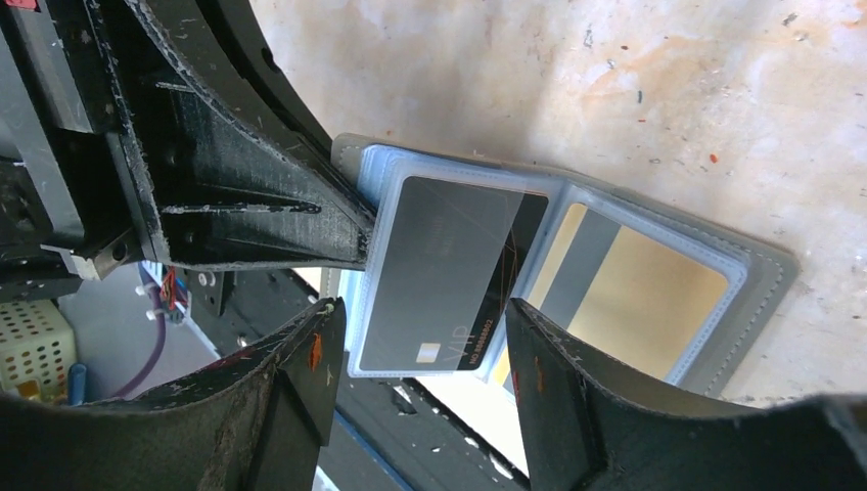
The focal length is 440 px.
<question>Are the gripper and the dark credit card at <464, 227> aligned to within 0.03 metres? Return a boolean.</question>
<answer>True</answer>
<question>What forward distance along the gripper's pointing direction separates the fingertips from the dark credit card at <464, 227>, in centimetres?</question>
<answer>~2.5 centimetres</answer>
